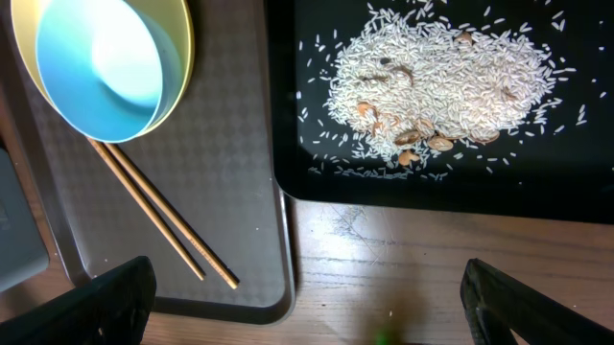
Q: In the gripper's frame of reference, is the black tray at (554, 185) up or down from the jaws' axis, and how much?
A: down: 0.039 meters
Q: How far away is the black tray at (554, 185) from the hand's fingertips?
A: around 0.246 meters
